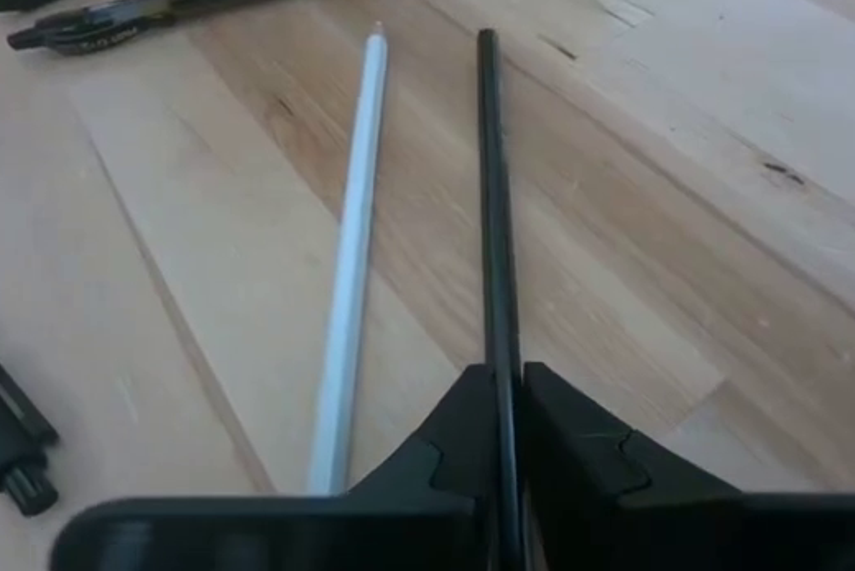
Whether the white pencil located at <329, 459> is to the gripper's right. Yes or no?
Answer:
No.
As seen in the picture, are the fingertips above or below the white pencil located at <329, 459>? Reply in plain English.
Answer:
In the picture, the fingertips are above the white pencil located at <329, 459>.
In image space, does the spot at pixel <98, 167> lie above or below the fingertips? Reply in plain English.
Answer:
In the image, the spot at pixel <98, 167> is above the fingertips.
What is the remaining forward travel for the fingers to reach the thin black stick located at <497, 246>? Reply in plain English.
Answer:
Looking down the gripper's axis, the fingertips are behind the thin black stick located at <497, 246> by 29 millimetres.
